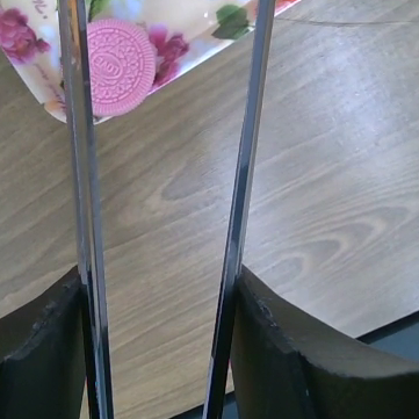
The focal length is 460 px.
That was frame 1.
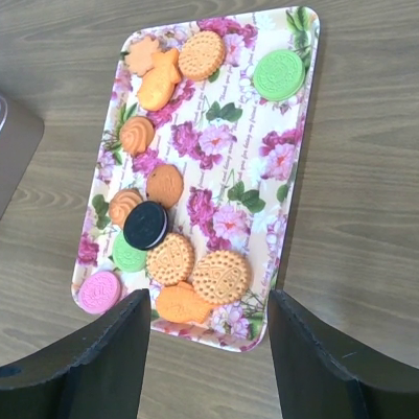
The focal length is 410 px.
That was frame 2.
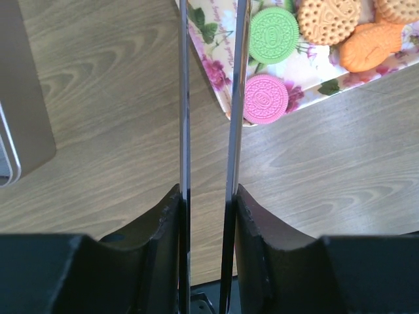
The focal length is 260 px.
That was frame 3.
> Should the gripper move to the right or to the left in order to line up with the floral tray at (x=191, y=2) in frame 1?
right
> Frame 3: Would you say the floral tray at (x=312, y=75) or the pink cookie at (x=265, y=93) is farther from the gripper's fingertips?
the floral tray
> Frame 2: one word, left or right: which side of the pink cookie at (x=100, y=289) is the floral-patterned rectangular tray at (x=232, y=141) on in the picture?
right
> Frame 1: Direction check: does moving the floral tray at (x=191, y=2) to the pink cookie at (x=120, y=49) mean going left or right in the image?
left
